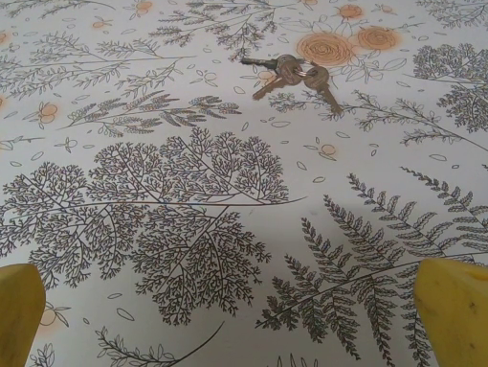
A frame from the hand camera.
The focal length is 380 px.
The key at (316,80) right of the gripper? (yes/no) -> Yes
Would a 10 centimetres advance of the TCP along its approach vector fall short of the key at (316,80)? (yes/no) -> Yes
